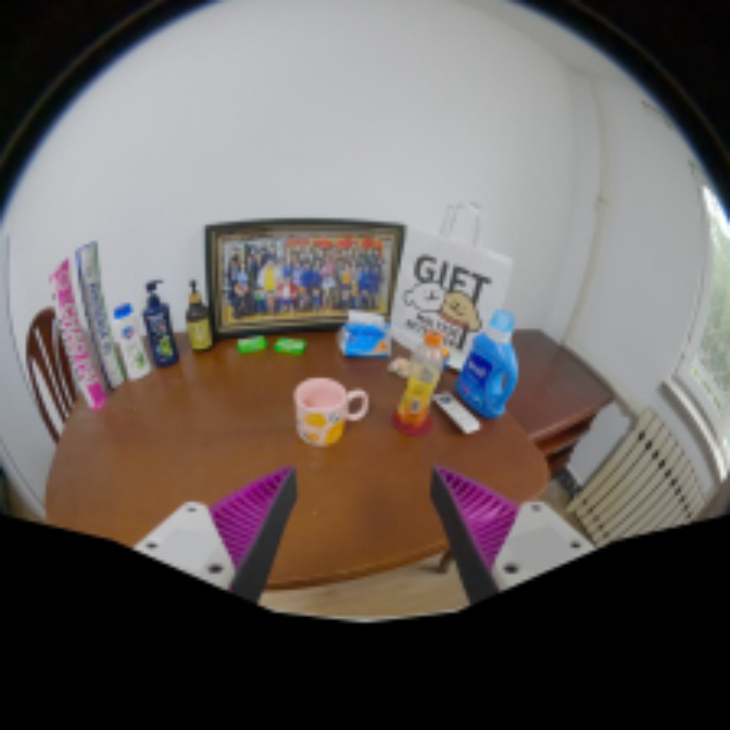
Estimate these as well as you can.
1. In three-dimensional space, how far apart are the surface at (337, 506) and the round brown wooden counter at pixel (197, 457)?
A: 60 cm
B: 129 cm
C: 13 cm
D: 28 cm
D: 28 cm
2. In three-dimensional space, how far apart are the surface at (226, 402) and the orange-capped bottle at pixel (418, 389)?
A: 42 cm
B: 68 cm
A: 42 cm
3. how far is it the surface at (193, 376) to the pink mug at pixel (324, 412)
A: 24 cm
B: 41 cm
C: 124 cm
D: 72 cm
B: 41 cm
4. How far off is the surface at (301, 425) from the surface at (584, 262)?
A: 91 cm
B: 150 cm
B: 150 cm
